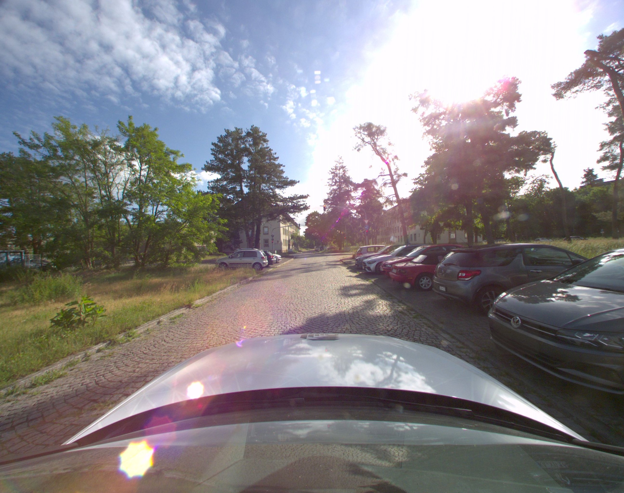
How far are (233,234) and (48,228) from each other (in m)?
46.7

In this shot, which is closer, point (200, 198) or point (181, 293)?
point (181, 293)

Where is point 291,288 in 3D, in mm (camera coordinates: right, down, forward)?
(-909, 1564, 8641)

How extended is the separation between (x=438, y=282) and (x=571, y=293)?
3.26 m

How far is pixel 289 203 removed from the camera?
37.8 m

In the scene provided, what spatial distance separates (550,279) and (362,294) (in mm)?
4531

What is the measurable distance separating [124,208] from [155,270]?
4.26 meters

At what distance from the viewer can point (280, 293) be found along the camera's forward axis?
7.77 m

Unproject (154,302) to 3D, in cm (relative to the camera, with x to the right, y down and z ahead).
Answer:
(-439, 153, 635)

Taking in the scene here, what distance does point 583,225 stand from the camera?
77140 mm

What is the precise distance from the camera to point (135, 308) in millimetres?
5714

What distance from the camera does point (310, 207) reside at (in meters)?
36.6

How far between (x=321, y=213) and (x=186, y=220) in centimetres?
6230

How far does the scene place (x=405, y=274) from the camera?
7.71 metres

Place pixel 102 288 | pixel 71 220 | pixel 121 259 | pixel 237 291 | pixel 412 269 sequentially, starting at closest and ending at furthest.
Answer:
pixel 412 269 → pixel 237 291 → pixel 102 288 → pixel 71 220 → pixel 121 259

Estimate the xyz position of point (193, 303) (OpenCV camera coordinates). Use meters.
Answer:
(-3.55, 1.66, 6.75)

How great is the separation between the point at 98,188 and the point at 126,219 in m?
5.59

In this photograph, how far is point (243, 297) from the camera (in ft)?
24.9

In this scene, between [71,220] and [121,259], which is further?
[121,259]

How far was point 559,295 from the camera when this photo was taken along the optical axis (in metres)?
2.72

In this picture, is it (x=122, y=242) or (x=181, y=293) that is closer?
(x=181, y=293)

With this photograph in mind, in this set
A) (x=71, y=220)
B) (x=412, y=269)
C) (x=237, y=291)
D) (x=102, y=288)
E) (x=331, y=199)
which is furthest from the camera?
(x=331, y=199)

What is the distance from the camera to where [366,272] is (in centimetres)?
1321
